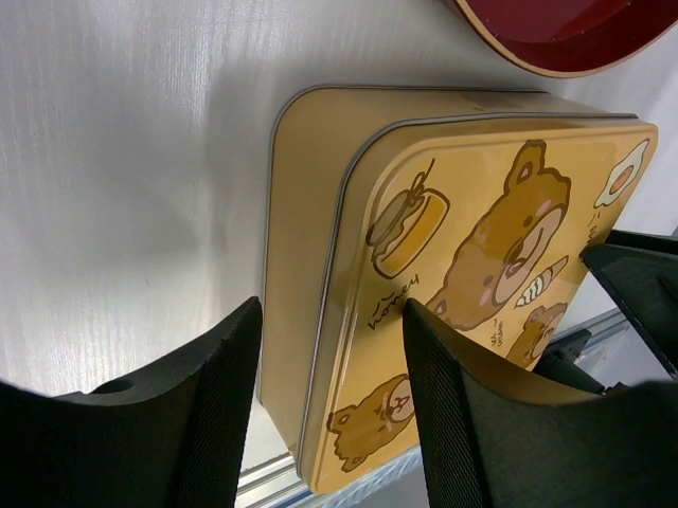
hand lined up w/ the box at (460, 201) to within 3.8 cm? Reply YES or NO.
NO
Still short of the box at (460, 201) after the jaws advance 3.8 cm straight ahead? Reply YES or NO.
NO
